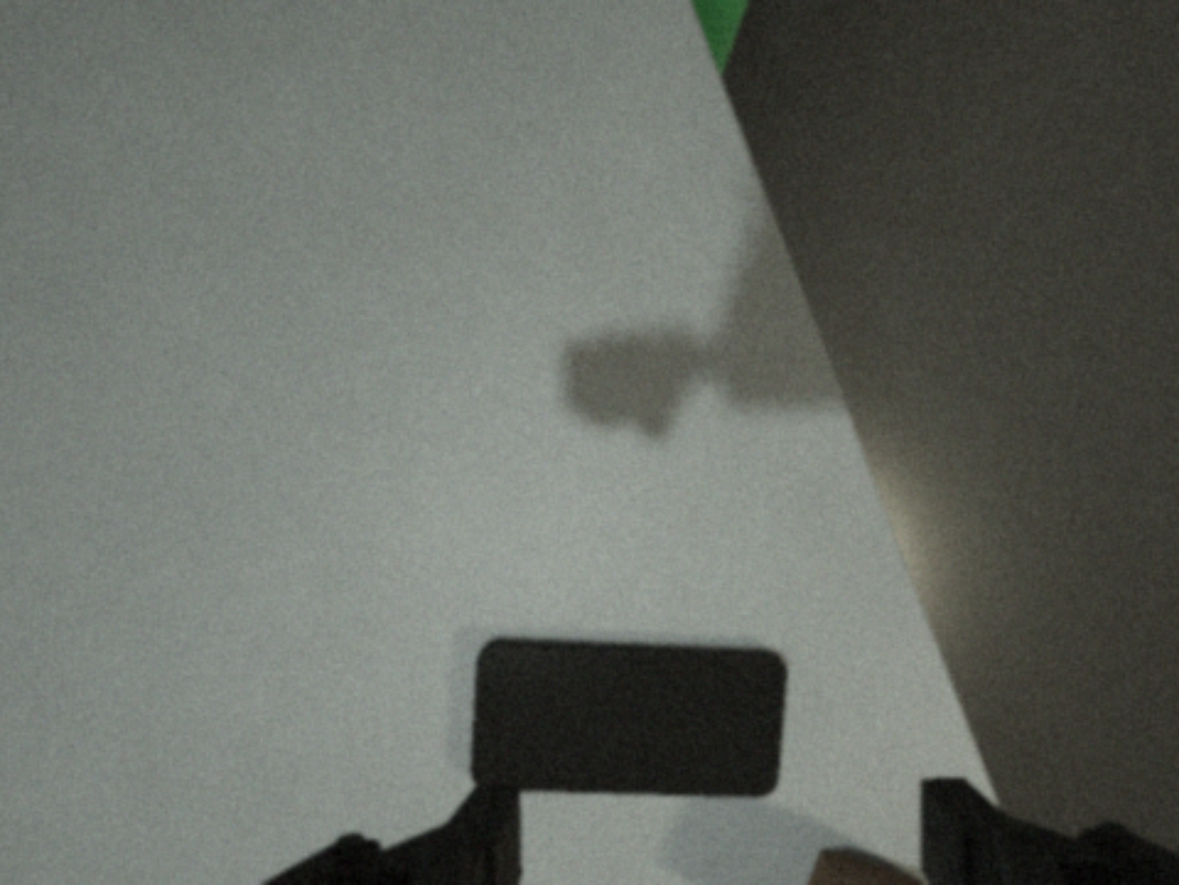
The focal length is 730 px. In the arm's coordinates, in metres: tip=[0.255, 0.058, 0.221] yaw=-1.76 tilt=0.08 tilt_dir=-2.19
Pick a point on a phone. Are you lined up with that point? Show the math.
Phone: at (627, 719)
Going straight down, the gripper lands at: (651, 557)
Gap right in the image ≈ -0.014 m
Gap up in the image ≈ -0.079 m
Image right, in the arm's axes = (cos(yaw), sin(yaw)) = (cos(-1.76), sin(-1.76)) = (-0.188, -0.982)
Image up, in the arm's axes = (-sin(yaw), cos(yaw)) = (0.982, -0.188)
Move = gap right * image right + gap up * image up = -0.014 * (-0.188, -0.982) + (-0.079) * (0.982, -0.188) = (-0.075, 0.029) m
Goal = tip + move = (0.255, 0.058) + (-0.075, 0.029) = (0.180, 0.087) m
Distance to move = sqrt((-0.075)^2 + 0.029^2) = 0.080 m
Lined up (within 0.02 m)? 0.080 >= 0.02, so no
